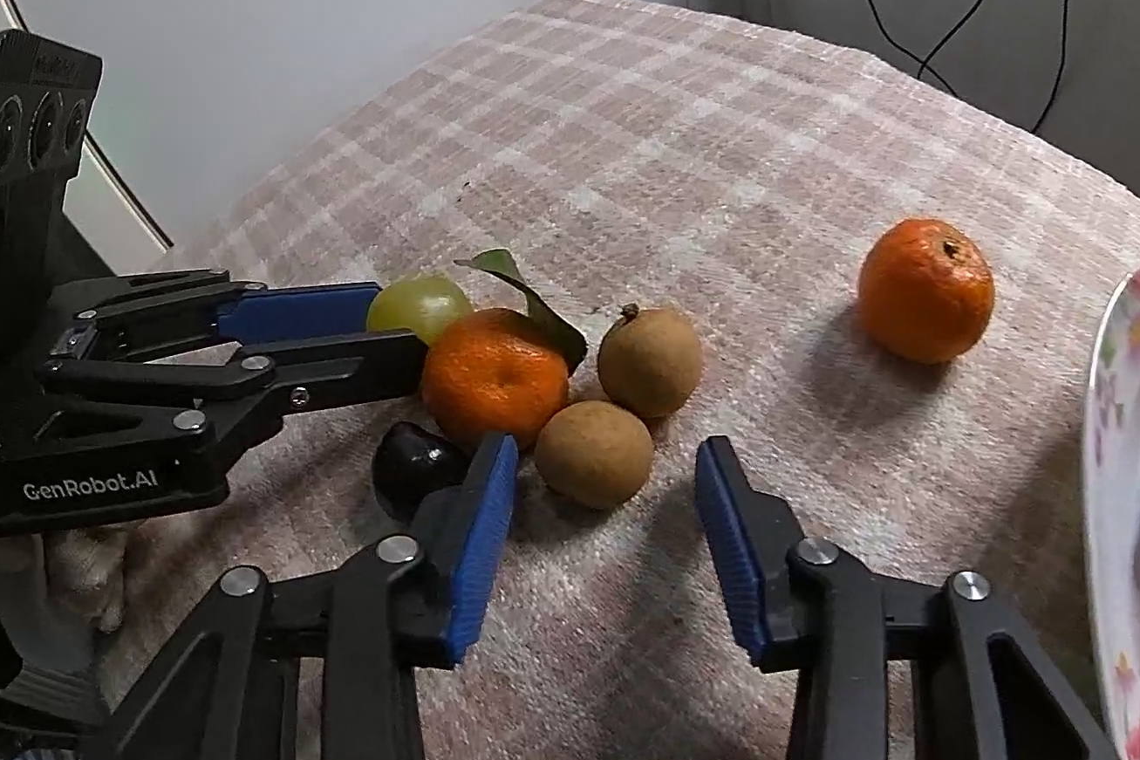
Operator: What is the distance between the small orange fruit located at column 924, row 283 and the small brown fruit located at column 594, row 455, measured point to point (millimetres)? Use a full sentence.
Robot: As the crow flies, the small orange fruit located at column 924, row 283 to the small brown fruit located at column 594, row 455 is 89 mm.
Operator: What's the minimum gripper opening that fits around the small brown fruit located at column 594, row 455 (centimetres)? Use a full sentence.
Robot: Measured across, the small brown fruit located at column 594, row 455 comes to 2.6 cm.
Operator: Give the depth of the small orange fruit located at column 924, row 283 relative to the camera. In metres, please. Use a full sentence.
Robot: Seen from the camera, the small orange fruit located at column 924, row 283 lies at a depth of 0.114 m.
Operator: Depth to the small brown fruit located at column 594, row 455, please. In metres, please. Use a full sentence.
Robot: The camera sees the small brown fruit located at column 594, row 455 at a depth of 0.114 m.
